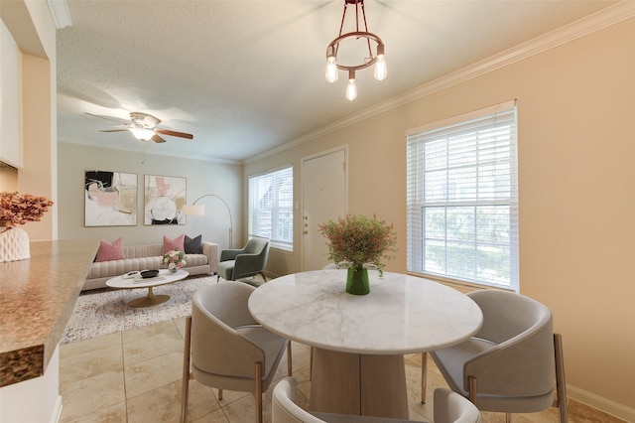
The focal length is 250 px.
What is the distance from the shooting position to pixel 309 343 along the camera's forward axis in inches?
35.8

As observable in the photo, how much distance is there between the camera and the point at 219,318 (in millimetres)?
1535

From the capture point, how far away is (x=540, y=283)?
1.89 m

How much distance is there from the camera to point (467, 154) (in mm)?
2246

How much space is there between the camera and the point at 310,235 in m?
3.94

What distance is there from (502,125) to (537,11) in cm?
74

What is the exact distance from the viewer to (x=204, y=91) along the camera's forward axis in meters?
2.63

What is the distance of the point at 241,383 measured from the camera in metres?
1.19

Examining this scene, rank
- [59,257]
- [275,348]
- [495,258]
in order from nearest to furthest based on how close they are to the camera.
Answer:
[59,257], [275,348], [495,258]

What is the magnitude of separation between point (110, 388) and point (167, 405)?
504 millimetres

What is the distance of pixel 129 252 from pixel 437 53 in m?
5.34

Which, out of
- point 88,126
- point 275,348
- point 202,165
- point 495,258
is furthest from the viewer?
point 202,165

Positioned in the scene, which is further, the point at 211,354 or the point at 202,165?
the point at 202,165

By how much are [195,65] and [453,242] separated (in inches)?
109

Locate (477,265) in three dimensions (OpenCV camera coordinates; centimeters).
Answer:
(137, 46, 218)

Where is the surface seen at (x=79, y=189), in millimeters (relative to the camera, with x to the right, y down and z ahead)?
(-4038, -379, 4328)

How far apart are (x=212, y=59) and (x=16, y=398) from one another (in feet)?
7.52

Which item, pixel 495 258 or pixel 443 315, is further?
pixel 495 258

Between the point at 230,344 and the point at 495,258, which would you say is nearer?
the point at 230,344

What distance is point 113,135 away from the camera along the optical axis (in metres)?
4.00

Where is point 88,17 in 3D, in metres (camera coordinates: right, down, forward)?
(-1.48, -1.25, 1.65)

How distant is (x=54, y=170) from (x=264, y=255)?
2947mm

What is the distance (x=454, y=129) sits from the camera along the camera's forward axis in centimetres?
233
